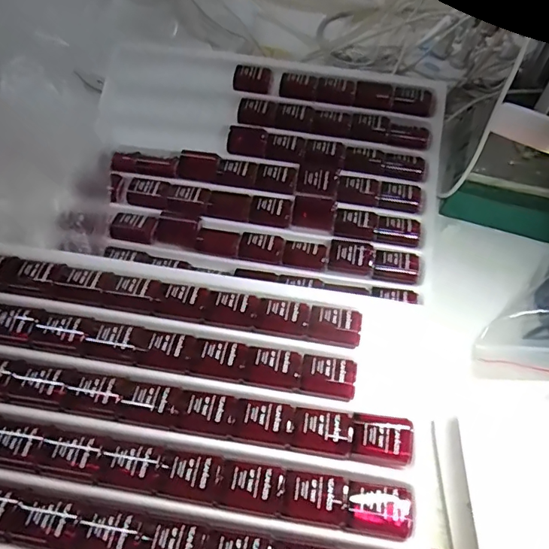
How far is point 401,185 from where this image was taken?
492 millimetres

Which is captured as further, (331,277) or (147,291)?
(331,277)

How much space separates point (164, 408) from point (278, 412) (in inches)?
3.18

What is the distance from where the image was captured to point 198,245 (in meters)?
0.467

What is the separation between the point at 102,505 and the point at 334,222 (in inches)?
12.37

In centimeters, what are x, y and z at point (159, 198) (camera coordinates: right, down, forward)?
(-11.8, -7.9, 49.5)

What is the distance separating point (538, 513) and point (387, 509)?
0.096 m

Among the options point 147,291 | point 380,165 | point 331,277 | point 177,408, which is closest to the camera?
point 177,408

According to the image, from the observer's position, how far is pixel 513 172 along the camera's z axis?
471 millimetres

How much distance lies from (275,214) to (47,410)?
267 mm

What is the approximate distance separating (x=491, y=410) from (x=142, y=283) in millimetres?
279

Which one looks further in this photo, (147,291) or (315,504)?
(147,291)

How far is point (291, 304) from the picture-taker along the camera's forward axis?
37.9 centimetres

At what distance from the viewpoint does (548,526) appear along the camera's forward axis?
11.83 inches

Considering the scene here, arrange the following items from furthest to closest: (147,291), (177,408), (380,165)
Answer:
(380,165) > (147,291) > (177,408)

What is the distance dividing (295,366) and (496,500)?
15.7 cm

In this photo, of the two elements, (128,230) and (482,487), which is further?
(128,230)

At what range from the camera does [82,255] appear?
412 mm

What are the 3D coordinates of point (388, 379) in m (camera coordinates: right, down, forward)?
(0.085, 0.078, 0.359)

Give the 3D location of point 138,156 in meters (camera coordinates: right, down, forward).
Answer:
(-0.147, -0.127, 0.519)

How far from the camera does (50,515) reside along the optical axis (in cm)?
30.3

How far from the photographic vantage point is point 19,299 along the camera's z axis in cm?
38.1

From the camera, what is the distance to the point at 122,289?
1.251 ft
